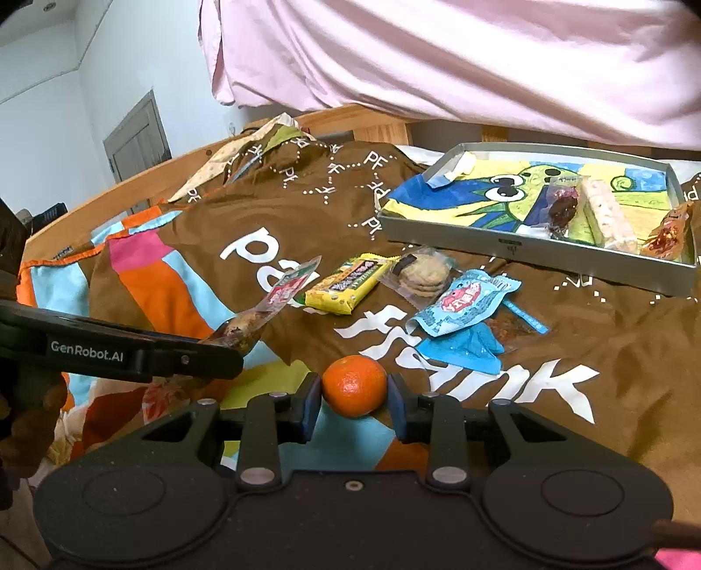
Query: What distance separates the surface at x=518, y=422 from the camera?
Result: Approx. 8.0 cm.
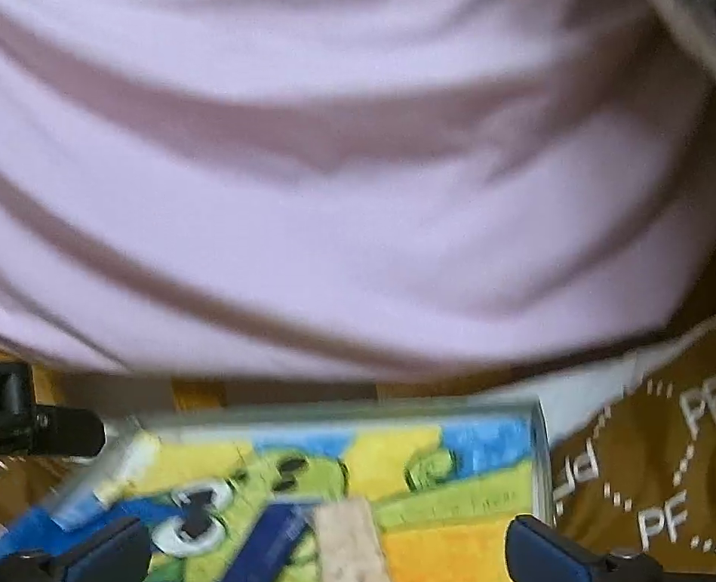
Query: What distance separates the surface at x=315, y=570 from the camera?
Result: Approx. 29.6 cm.
